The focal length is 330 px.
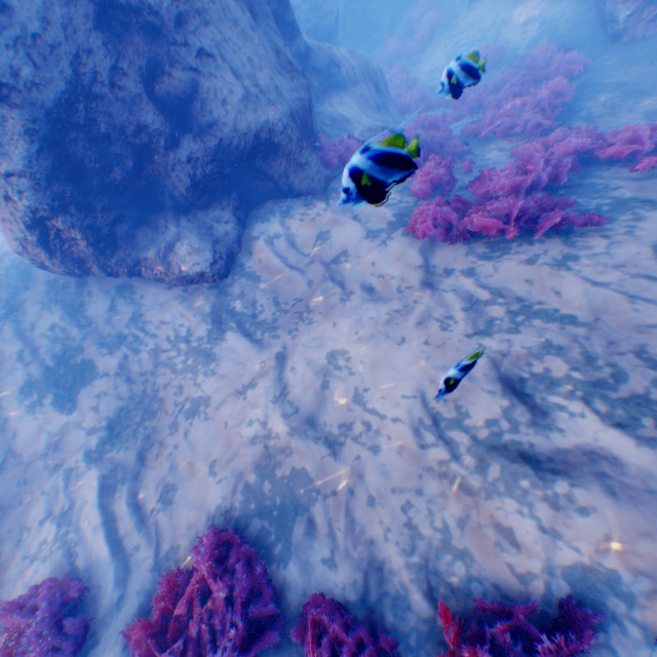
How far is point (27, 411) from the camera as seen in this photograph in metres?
6.46

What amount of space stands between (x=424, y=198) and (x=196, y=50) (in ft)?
16.7

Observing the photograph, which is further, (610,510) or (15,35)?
(15,35)

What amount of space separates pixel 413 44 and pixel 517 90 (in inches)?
350

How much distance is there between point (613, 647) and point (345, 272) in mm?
5270

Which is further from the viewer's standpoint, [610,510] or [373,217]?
[373,217]

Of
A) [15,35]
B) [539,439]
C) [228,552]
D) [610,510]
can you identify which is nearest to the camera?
[610,510]

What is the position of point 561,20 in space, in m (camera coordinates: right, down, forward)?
(8.16, -10.82, 11.52)

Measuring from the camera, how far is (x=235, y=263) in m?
7.23

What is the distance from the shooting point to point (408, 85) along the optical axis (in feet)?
46.6

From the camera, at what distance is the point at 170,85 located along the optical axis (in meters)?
6.03

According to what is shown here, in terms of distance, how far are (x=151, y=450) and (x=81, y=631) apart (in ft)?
7.20

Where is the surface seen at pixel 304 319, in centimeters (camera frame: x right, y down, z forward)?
(-42, -15, 575)

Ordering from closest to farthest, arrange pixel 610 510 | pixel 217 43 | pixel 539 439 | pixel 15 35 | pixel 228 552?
pixel 610 510 < pixel 539 439 < pixel 228 552 < pixel 15 35 < pixel 217 43

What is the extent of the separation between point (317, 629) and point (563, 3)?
18.7m

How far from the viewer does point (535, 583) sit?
9.27ft

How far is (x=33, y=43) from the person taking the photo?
496 centimetres

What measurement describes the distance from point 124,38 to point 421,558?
28.2 ft

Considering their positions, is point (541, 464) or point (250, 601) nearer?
point (541, 464)

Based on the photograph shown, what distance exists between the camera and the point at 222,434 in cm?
502

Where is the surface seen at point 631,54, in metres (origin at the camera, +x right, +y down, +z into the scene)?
(8.14, -7.34, 8.81)

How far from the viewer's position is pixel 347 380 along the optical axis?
4.71 metres

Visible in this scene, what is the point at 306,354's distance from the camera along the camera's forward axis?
5.28m
